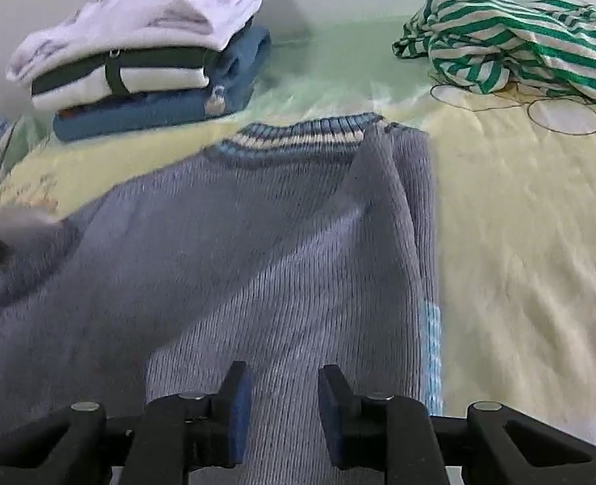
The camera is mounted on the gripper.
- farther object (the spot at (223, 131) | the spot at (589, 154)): spot at (223, 131)
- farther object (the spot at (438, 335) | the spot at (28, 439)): spot at (438, 335)
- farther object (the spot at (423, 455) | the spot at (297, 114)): spot at (297, 114)
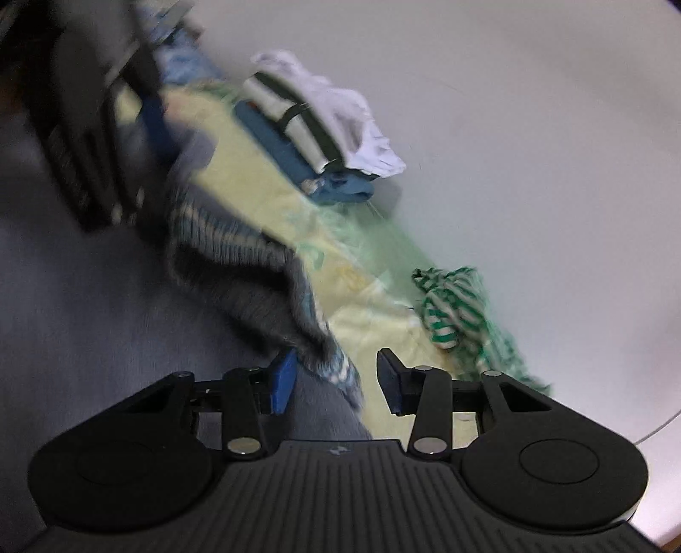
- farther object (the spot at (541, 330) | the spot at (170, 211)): spot at (541, 330)
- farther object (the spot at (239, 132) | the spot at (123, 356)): spot at (239, 132)
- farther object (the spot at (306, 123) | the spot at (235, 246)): spot at (306, 123)
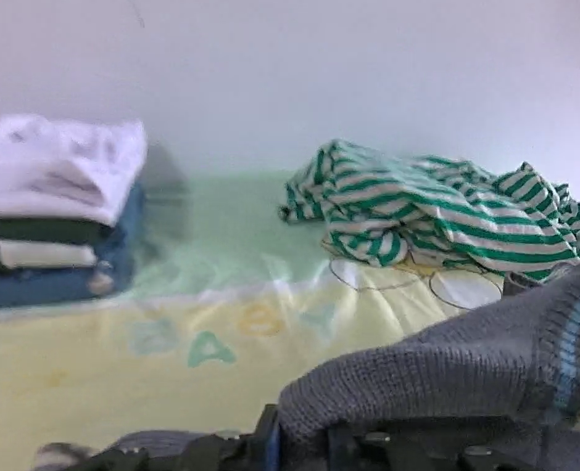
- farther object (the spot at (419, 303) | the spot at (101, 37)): spot at (101, 37)
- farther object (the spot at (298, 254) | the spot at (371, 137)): spot at (371, 137)
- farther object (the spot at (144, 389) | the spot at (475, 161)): spot at (475, 161)
